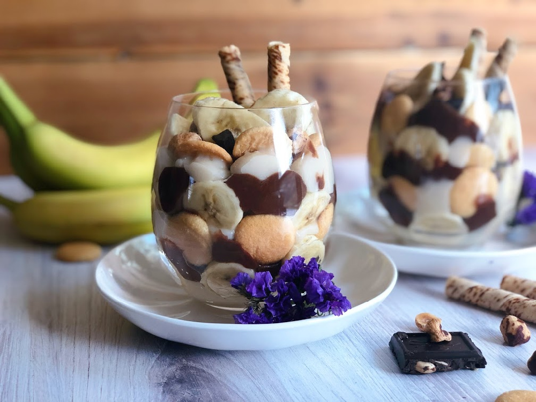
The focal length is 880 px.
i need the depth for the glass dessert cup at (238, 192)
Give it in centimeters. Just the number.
44.7

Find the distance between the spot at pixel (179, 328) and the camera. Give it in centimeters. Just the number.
43.8

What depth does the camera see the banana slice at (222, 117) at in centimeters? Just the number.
45.3

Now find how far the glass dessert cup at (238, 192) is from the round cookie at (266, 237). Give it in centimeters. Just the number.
2.8

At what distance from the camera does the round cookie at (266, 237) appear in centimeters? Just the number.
45.5

